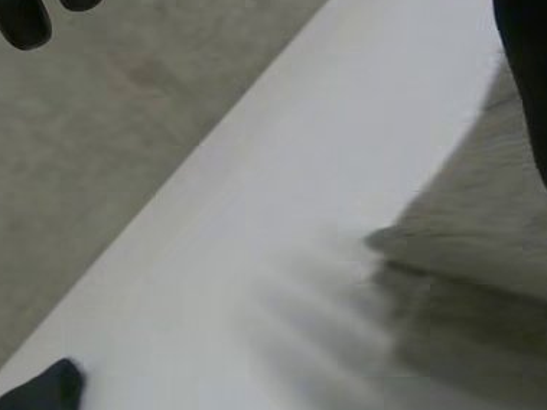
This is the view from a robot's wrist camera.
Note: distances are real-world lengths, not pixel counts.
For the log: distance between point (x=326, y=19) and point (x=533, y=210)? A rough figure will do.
Best guess: 0.50 m.
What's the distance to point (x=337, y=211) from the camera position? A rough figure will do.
Close to 0.36 m.
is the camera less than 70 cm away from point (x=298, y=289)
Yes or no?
Yes
